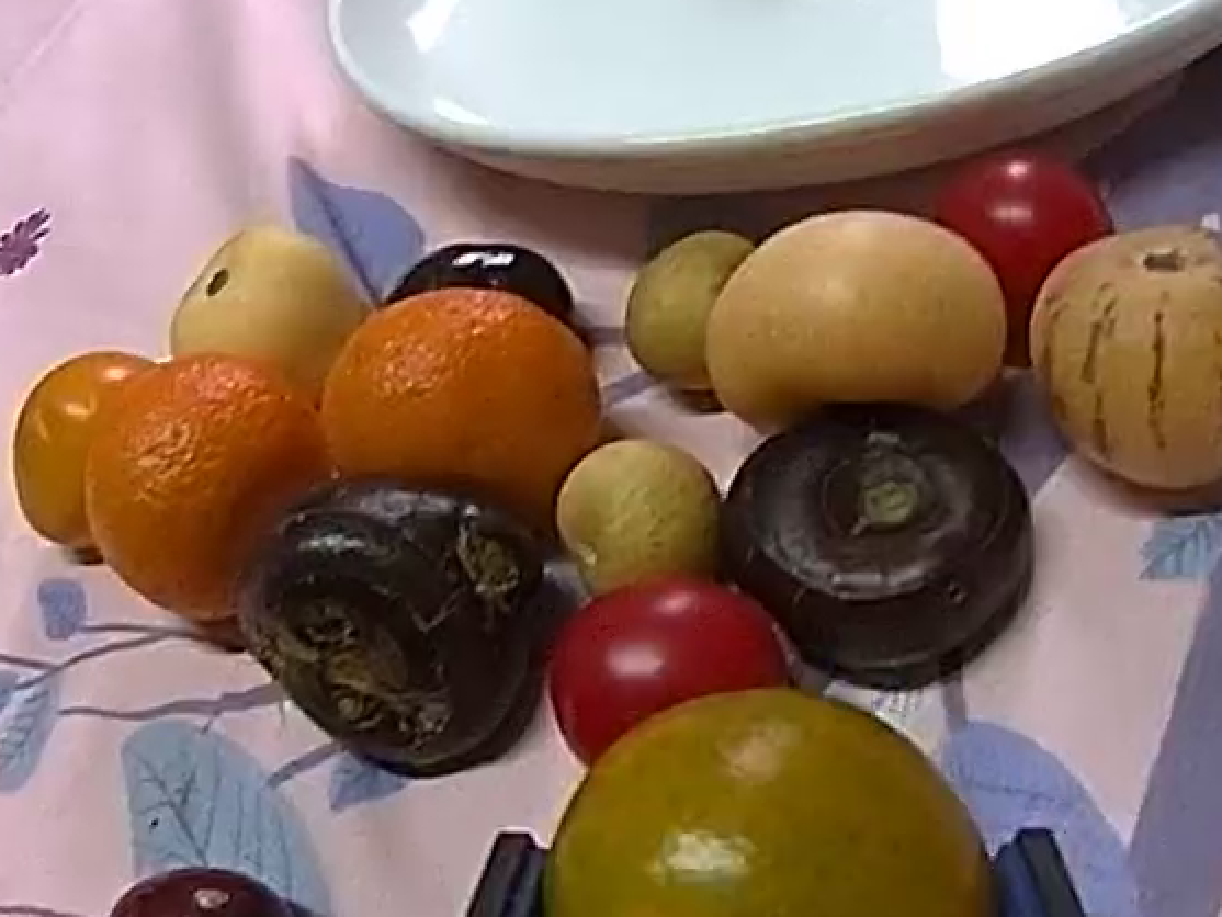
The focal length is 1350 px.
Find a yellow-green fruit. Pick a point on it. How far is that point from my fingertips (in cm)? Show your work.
Where the fingertips would meet: pixel (794, 903), depth ≈ 12.9 cm
Yellow-green fruit: pixel (637, 507), depth ≈ 19.8 cm
Ahead = object depth - fingertip depth = 19.8 - 12.9 = 6.9 cm
Right of the fingertips ≈ -2.3 cm
Down from the fingertips ≈ -4.0 cm
Straight-line distance = sqrt(ahead^2 + right^2 + down^2) = sqrt(6.9^2 + (-2.3)^2 + (-4.0)^2) = 8.3 cm
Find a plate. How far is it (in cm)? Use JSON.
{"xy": [551, 12], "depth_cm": 32.2}
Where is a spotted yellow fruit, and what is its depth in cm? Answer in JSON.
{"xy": [1172, 349], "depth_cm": 17.7}
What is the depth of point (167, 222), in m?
0.326
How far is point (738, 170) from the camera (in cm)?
23.4
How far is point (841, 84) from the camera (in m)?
0.273
